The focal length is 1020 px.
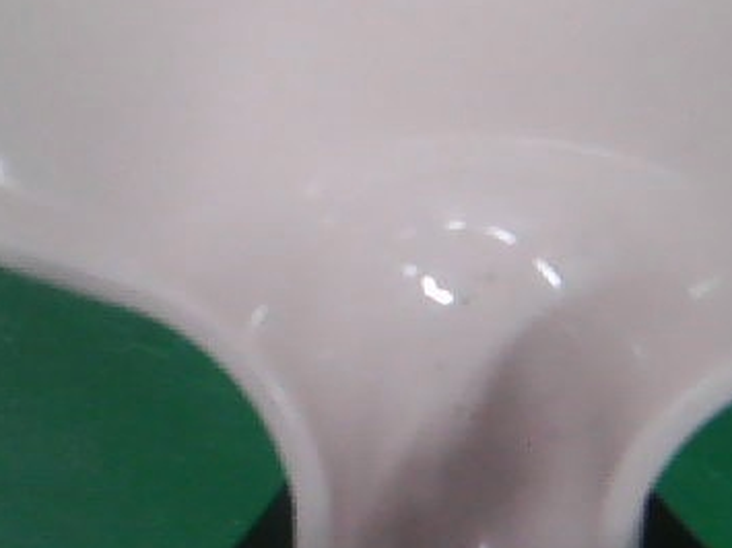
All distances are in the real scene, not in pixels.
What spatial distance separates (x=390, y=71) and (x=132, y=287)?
4.8 centimetres

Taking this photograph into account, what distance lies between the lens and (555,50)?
0.118 metres

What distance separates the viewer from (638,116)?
0.383ft

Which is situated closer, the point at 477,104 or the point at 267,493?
the point at 477,104

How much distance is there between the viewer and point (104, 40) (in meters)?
0.119

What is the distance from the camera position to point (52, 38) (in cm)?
11.8

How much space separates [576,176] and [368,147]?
2.5 centimetres

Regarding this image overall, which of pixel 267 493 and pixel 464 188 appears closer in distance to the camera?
pixel 464 188

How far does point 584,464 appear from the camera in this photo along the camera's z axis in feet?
0.344

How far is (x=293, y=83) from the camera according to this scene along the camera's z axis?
12.2cm

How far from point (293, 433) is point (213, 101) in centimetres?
4.9

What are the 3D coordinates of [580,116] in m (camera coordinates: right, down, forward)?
(0.025, -0.019, 0.118)

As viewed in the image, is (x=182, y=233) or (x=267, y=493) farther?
(x=267, y=493)

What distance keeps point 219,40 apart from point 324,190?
2.1 centimetres

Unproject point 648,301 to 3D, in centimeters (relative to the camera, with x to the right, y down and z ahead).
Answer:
(3.1, 0.3, 11.1)

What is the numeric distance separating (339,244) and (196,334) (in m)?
0.048

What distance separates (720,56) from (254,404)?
0.094 m

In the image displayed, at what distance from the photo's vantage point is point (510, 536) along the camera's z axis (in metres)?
0.095

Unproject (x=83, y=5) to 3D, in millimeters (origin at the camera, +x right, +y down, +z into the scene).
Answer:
(-32, -30, 118)

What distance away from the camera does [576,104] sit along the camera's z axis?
0.118 m

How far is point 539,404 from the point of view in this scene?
0.341 feet
